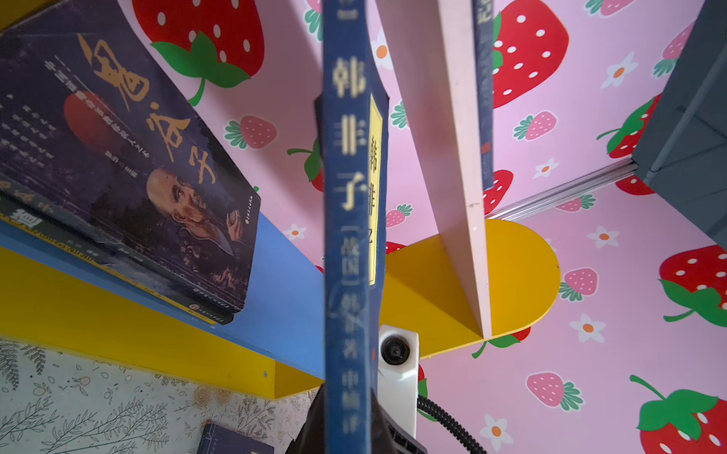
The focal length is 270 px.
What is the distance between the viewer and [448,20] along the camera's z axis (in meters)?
0.117

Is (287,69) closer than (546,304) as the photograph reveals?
No

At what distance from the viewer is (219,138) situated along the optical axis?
0.515m

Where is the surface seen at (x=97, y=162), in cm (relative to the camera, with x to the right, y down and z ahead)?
(-17.5, -4.0, 17.1)

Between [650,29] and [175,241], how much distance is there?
82.1 cm

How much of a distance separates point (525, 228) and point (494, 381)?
0.374m

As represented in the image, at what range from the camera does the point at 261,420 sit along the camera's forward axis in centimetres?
44.9

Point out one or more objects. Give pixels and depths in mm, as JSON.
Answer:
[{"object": "dark portrait-cover book", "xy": [116, 158], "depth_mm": 184}]

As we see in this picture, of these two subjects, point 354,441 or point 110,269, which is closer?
point 354,441

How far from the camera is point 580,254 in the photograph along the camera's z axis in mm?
726

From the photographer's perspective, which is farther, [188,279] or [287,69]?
[287,69]

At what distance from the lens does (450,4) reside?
0.114 meters

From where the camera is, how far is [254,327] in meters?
0.315

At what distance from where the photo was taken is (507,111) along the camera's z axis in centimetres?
60.9

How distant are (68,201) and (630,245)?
3.217 ft

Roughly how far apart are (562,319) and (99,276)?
32.77 inches

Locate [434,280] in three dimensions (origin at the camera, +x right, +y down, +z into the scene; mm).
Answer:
(126, 92, 494)

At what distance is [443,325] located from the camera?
44.6 centimetres
